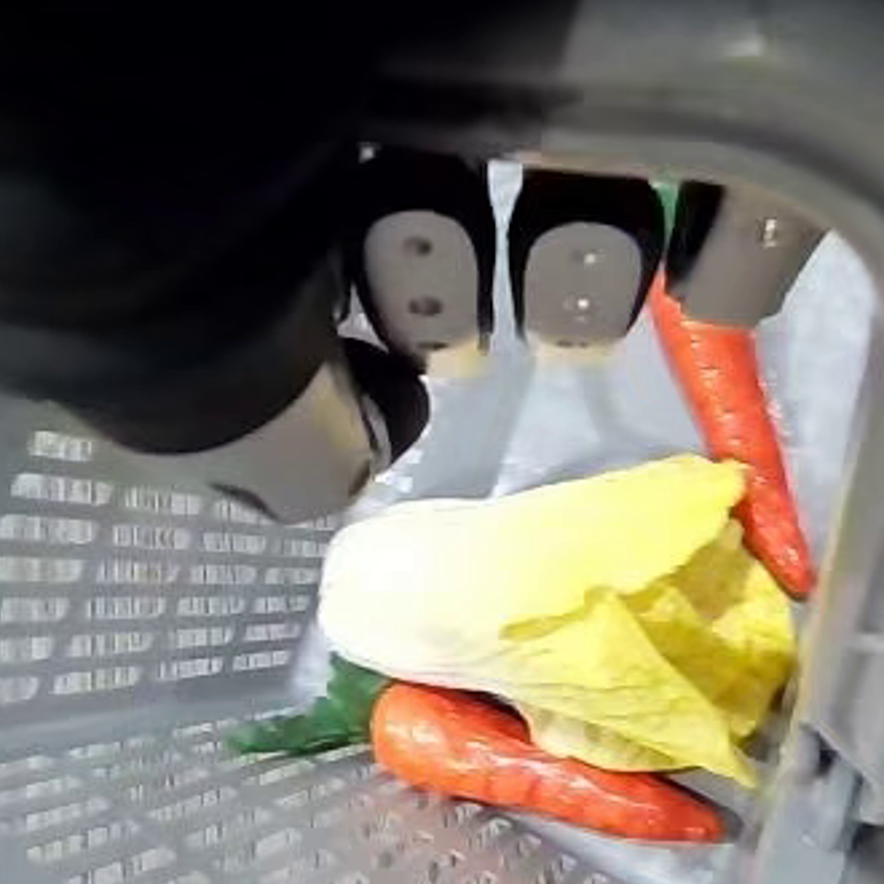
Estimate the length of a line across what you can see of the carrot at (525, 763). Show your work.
Actual size ≈ 13.7 cm
Edges: (373, 720), (721, 819)
Apparent size = √((721 − 373)² + (819 − 720)²) = 362 px
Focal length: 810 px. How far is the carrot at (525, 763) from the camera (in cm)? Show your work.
Distance = focal length × actual size ÷ apparent size = 810 × 13.7 ÷ 362 = 30.7 cm
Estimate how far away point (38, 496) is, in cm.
27.7
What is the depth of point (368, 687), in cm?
35.6
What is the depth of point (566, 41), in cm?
6.7
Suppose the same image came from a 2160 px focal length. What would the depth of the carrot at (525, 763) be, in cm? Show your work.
Distance = focal length × actual size ÷ apparent size = 2160 × 13.7 ÷ 362 = 81.7 cm
